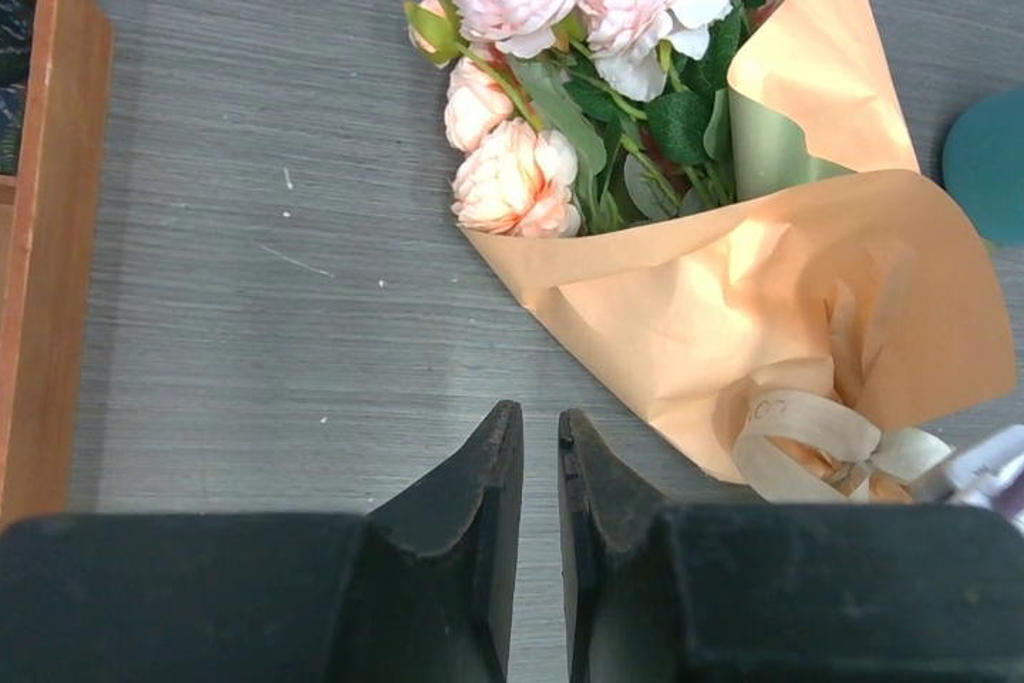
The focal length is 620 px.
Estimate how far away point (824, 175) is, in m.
0.282
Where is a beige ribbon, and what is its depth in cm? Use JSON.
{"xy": [797, 416], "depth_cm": 27.5}
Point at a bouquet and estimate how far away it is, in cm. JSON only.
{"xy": [771, 298], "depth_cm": 27.9}
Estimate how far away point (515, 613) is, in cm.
31.9
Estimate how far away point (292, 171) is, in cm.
30.0
